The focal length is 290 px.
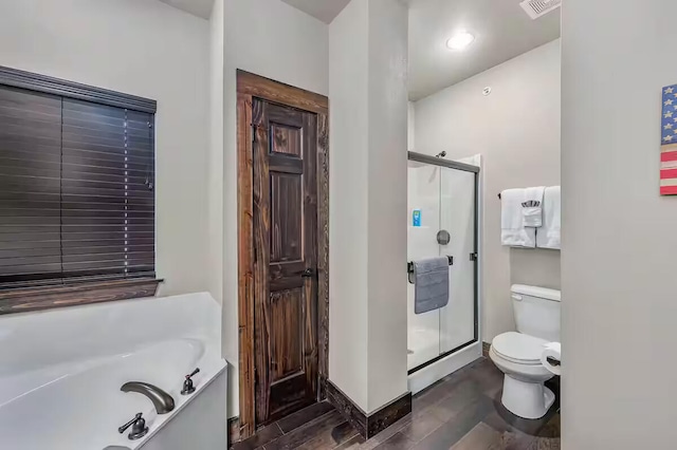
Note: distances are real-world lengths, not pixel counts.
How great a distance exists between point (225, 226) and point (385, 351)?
4.03 ft

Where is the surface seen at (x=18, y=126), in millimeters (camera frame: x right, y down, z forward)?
(-1661, -513, 1479)

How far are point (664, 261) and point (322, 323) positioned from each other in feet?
5.60

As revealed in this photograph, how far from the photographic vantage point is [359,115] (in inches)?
68.2

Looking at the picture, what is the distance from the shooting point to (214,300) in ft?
6.28

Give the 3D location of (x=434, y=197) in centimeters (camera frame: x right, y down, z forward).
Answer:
(83, -24, 246)

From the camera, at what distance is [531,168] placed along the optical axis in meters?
2.30

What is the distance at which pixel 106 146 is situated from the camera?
1.72 metres

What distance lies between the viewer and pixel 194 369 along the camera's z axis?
161 centimetres

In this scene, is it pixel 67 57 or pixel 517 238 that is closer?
pixel 67 57

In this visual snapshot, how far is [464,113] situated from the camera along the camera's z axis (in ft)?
9.02

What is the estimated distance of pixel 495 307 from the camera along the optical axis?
8.34 feet

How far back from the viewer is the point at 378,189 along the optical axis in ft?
5.65

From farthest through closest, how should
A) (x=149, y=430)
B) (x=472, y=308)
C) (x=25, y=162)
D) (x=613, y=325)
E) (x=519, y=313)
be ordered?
(x=472, y=308) > (x=519, y=313) > (x=25, y=162) > (x=149, y=430) > (x=613, y=325)

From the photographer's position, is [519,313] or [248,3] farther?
[519,313]

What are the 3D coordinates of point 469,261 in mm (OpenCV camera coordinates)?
(1200, 335, 2619)

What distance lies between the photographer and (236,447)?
163 cm

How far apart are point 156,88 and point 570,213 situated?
2.33 meters

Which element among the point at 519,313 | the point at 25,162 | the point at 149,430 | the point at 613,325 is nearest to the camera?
the point at 613,325

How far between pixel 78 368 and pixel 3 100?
1.43 meters

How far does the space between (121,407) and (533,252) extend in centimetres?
292

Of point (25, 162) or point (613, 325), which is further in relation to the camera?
point (25, 162)

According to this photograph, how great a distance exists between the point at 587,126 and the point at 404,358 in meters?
1.57
